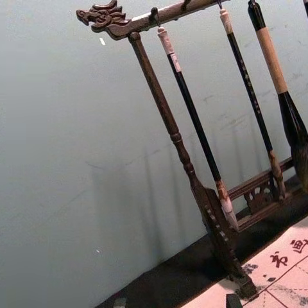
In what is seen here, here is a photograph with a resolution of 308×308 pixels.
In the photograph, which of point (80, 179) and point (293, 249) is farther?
point (80, 179)

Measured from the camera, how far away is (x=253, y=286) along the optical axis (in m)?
0.260

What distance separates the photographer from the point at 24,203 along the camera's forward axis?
1.181 ft

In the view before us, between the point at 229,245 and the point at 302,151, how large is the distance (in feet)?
0.462

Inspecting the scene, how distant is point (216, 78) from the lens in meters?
0.413

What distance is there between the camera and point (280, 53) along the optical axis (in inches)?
17.36

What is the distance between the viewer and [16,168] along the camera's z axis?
0.353 meters

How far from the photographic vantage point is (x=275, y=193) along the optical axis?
0.312 m

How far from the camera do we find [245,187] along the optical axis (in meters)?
0.306

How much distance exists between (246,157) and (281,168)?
0.121 m

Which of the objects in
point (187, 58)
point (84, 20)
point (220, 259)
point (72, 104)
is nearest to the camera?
point (84, 20)

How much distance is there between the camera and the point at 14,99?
0.345 meters

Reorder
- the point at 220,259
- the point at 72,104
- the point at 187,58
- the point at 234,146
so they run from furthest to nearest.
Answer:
the point at 234,146, the point at 187,58, the point at 72,104, the point at 220,259

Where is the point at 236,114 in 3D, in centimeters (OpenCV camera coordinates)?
(14.4, -6.8, 42.7)

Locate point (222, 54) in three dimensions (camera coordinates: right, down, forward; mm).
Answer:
(114, -167, 412)

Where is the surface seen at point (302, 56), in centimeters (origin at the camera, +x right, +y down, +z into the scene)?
(28.0, -18.5, 45.3)

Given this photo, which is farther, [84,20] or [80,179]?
[80,179]

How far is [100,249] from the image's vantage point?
15.34 inches

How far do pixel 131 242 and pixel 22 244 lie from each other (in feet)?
0.498

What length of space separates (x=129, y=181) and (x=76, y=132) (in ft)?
0.348

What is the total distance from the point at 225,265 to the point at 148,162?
18.5cm

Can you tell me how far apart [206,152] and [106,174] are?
6.17 inches
